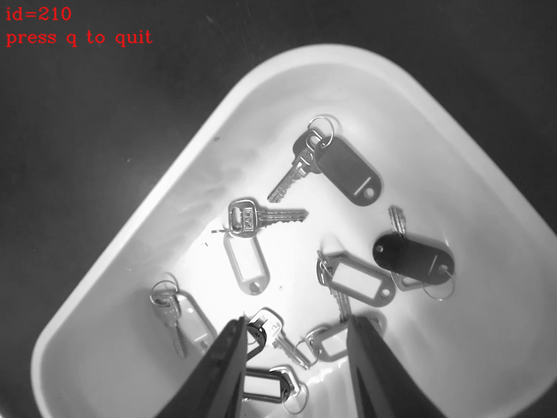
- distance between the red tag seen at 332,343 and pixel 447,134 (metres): 0.140
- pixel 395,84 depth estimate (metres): 0.088
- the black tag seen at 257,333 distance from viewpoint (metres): 0.176
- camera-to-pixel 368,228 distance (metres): 0.153
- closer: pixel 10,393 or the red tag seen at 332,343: red tag seen at 332,343
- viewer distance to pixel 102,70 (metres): 0.175
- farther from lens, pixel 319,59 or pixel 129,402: pixel 129,402
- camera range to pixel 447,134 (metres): 0.092
